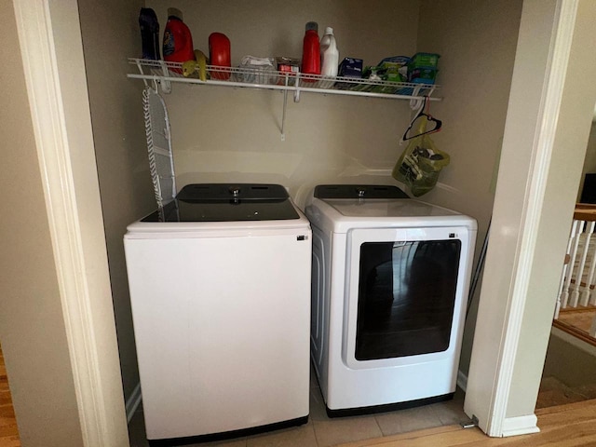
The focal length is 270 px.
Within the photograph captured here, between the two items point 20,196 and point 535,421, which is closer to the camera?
point 20,196

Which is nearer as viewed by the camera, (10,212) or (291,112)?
(10,212)

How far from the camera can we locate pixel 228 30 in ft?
5.50

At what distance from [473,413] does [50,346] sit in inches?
72.2

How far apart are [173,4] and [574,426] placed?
3141 mm

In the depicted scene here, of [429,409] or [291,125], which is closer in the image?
[429,409]

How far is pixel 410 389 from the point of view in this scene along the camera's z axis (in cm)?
142

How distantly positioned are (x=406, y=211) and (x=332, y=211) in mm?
387

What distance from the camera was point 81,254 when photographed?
88 cm

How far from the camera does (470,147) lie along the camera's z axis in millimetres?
1521

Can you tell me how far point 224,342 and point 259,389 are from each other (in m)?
0.29

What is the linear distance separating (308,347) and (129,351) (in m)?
0.94

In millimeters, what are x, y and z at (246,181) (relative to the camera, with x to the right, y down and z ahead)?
(-351, -288, 1867)

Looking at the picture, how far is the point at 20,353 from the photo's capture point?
35.4 inches

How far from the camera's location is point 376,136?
2.00 meters

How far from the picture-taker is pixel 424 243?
127 centimetres

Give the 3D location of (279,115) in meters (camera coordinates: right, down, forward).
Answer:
(-0.12, -0.71, 1.82)

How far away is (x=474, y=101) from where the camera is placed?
1486mm

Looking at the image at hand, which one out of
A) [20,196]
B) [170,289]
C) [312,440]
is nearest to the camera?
[20,196]

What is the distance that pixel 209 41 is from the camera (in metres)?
1.39

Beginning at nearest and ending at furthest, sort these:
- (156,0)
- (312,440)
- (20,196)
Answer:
(20,196), (312,440), (156,0)

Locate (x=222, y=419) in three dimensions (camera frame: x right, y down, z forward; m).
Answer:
(-0.34, 0.87, 1.22)

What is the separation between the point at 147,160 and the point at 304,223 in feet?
3.69
